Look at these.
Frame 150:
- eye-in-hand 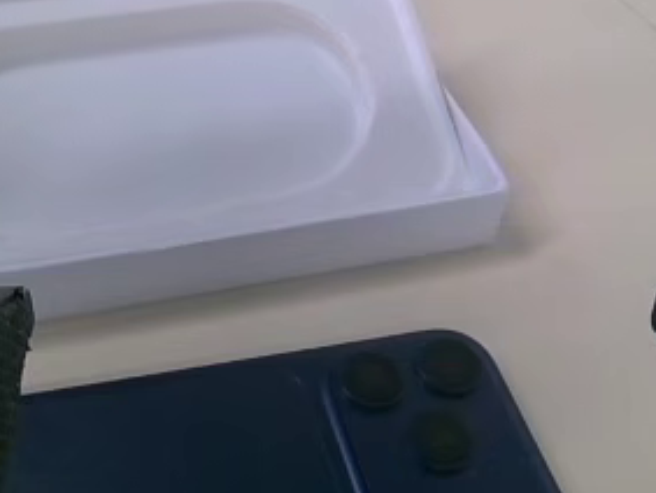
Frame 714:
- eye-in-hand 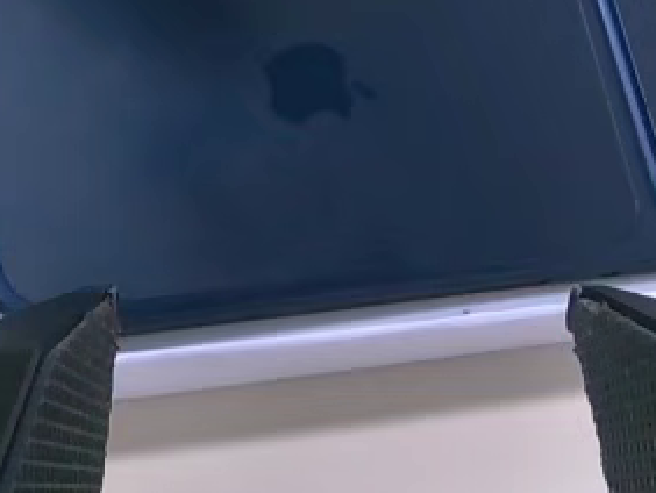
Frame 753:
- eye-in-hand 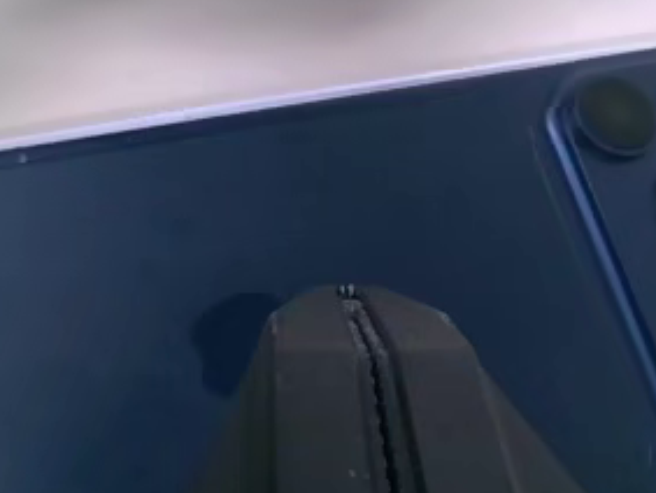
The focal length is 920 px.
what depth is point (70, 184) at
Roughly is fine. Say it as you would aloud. one hundred thirty-eight millimetres
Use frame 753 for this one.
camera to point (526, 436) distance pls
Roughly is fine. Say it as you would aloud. seventy-one millimetres
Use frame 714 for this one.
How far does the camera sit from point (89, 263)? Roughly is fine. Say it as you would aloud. one hundred thirty-six millimetres
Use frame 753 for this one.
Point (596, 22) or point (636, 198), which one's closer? point (636, 198)
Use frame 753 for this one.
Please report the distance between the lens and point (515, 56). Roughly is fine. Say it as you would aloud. one hundred ninety-six millimetres
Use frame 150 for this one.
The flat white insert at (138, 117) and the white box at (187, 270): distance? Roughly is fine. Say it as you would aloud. fifty-eight millimetres
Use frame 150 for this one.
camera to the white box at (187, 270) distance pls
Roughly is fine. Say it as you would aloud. two hundred twenty millimetres
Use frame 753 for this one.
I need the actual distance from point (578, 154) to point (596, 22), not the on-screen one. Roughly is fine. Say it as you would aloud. fifty-nine millimetres
